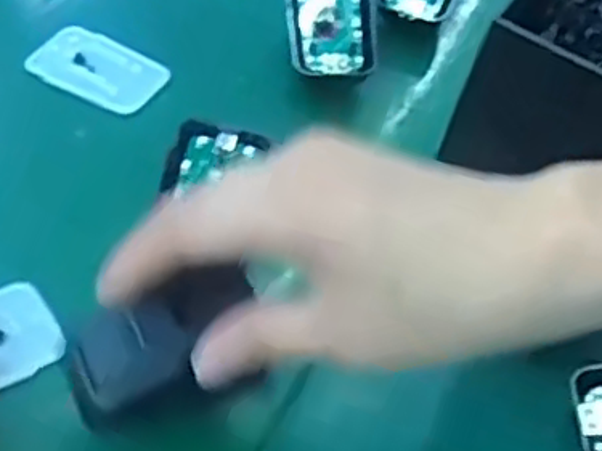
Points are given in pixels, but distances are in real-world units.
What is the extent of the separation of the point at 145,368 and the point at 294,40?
229 mm

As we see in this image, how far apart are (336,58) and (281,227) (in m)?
0.233

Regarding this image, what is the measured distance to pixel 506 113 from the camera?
398 millimetres

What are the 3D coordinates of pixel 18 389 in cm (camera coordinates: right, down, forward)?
(-11.0, 6.3, 34.0)

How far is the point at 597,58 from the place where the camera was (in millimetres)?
407

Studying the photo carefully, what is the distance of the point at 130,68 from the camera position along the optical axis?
1.540ft

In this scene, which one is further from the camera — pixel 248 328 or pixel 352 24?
pixel 352 24

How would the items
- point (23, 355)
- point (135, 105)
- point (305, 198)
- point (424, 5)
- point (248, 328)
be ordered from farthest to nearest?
1. point (424, 5)
2. point (135, 105)
3. point (23, 355)
4. point (248, 328)
5. point (305, 198)

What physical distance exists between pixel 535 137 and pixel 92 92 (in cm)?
21.7

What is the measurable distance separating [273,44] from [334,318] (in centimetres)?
27.1

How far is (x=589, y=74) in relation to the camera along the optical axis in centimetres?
36.8

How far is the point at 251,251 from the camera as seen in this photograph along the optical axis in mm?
248

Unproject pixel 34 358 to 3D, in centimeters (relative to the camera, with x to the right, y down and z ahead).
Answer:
(-10.5, 5.3, 34.7)

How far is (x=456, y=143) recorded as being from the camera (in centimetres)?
41.9

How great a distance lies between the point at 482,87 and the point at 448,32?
5.82 inches

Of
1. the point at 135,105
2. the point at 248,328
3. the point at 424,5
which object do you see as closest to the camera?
the point at 248,328

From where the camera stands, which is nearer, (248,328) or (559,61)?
(248,328)

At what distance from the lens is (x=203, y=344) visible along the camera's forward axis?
0.920ft

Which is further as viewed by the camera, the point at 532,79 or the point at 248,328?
the point at 532,79

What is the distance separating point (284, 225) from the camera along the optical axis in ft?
0.798

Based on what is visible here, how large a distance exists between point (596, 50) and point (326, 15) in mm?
136

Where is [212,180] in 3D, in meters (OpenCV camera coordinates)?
(-0.038, -0.019, 0.388)

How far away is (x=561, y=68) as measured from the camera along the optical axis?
0.373m
